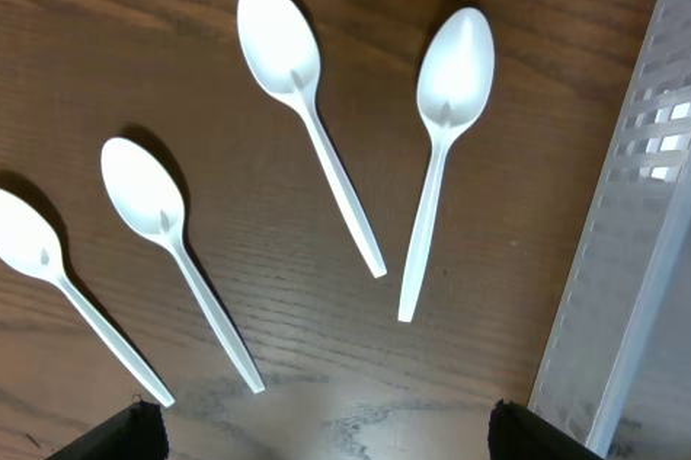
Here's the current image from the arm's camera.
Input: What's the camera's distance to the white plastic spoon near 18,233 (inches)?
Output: about 10.7 inches
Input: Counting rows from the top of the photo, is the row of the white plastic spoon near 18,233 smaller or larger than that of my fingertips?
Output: smaller
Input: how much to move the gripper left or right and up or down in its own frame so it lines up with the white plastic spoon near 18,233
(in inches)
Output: left by 6.9 inches, down by 1.3 inches
